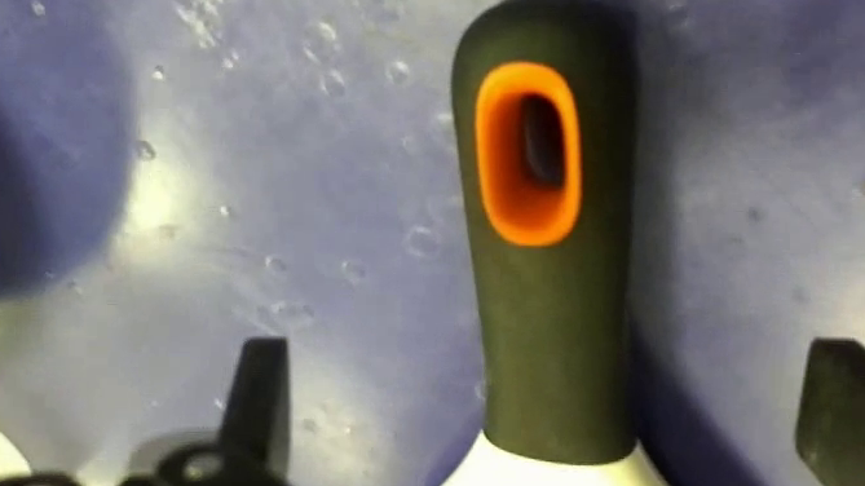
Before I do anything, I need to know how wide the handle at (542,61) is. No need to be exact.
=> 33 mm, roughly.
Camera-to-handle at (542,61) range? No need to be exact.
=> Its depth is about 174 mm.
